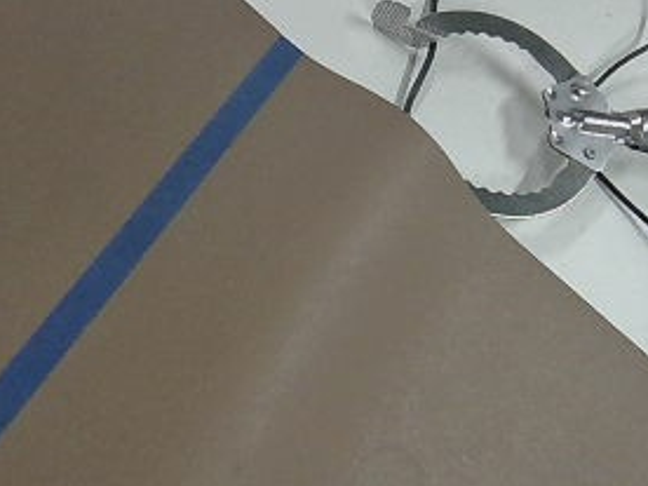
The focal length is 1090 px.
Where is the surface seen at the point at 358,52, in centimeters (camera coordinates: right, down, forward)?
(1.7, -9.3, 53.4)

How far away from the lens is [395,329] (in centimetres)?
35.4

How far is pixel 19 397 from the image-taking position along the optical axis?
0.291 metres

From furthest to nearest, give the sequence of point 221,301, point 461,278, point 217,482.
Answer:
1. point 461,278
2. point 221,301
3. point 217,482

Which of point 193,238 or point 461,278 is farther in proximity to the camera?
point 461,278

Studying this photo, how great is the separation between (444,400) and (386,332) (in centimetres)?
2.9

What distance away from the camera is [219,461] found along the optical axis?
311 mm

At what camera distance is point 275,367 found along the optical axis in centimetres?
32.9

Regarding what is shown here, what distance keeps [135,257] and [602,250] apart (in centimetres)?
31.8

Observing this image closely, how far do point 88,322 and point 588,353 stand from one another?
18.2 cm

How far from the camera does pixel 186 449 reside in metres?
0.307

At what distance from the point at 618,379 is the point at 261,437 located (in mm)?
145

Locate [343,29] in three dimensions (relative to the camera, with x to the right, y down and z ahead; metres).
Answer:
(0.010, -0.105, 0.536)

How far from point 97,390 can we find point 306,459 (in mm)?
65

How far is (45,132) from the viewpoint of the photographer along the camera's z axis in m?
0.320

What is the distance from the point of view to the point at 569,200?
56.7cm

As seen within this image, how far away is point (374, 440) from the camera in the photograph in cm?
33.6

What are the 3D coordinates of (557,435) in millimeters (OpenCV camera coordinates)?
(80, 66, 370)

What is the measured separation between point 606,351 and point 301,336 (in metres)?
0.125

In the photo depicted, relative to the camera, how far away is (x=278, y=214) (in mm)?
348

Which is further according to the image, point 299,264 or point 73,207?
point 299,264

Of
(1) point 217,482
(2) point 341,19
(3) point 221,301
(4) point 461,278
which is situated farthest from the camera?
(2) point 341,19

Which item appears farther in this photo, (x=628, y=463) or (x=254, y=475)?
(x=628, y=463)
